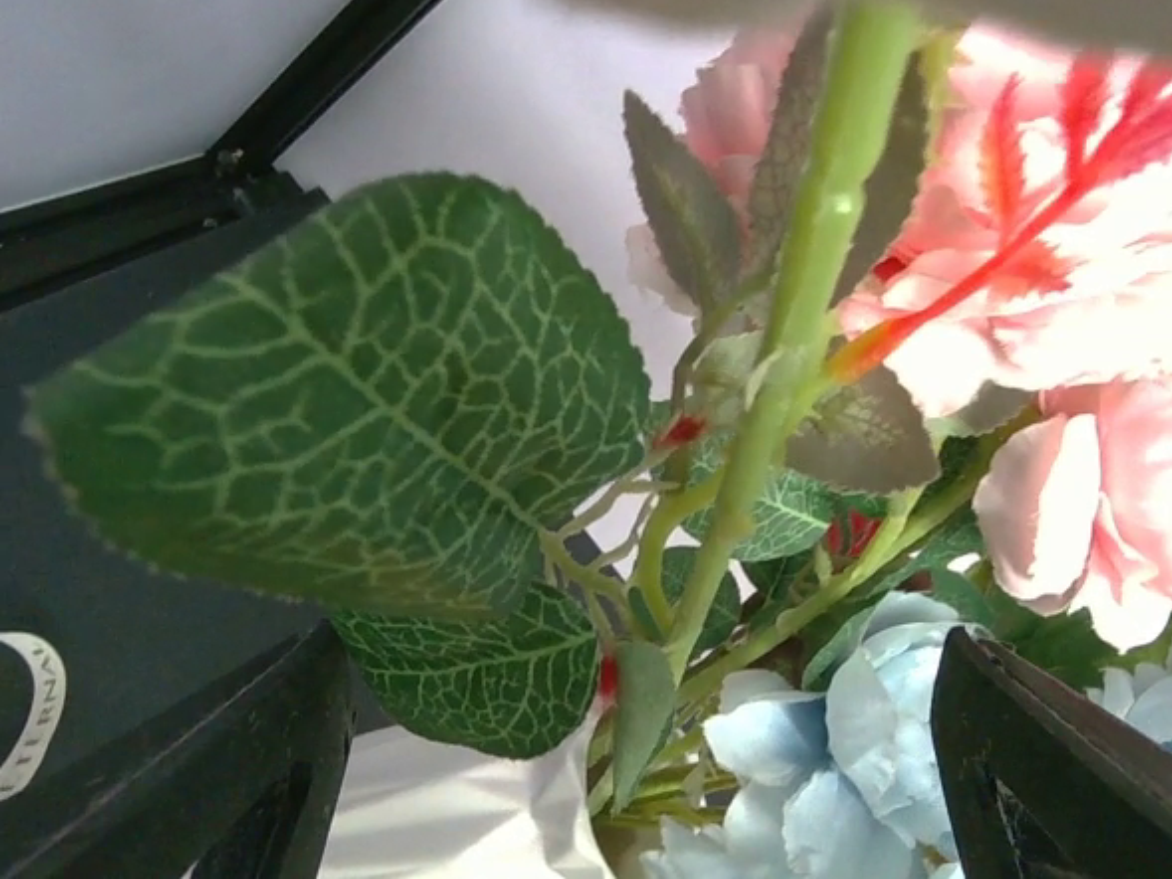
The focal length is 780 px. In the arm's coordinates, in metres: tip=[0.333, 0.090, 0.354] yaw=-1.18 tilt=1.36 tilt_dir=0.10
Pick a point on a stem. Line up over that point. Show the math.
Stem: at (842, 162)
Going straight down, the gripper lands at: (514, 719)
Error right in the picture ≈ -0.038 m (measured in the arm's xy plane; from this camera angle, the point appears right of the landing spot)
Error up in the picture ≈ 0.017 m
Picture right, in the arm's axes = (cos(yaw), sin(yaw)) = (cos(-1.18), sin(-1.18)) = (0.381, -0.925)
Picture up, in the arm's axes = (-sin(yaw), cos(yaw)) = (0.925, 0.381)
Move = error right × picture right + error up × picture up = -0.038 × (0.381, -0.925) + 0.017 × (0.925, 0.381) = (0.001, 0.042) m
Goal = tip + move = (0.333, 0.090) + (0.001, 0.042) = (0.334, 0.132) m
Length of the move = √(0.001² + 0.042²) = 0.042 m
Lined up before moving (within 0.02 m)? 0.042 ≥ 0.02, so no
